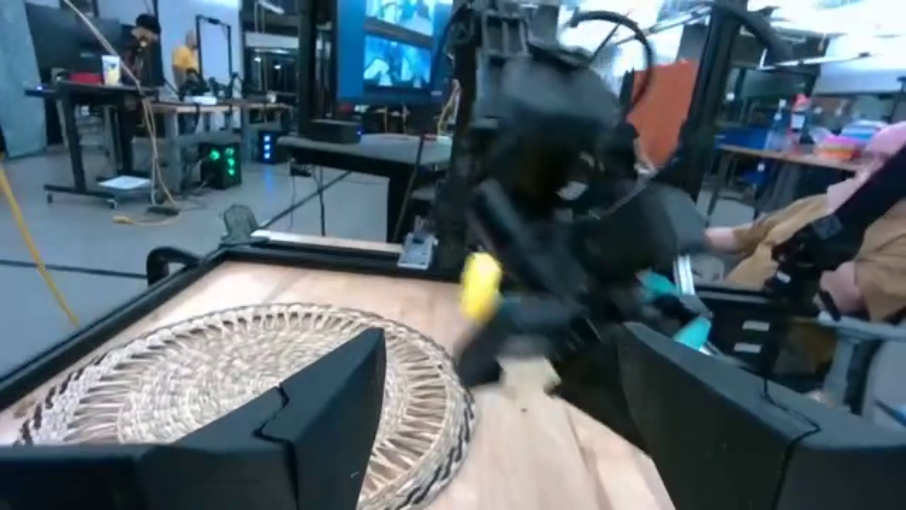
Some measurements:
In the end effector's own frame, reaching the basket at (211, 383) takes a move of 25 centimetres left, 21 centimetres down and 27 centimetres forward.
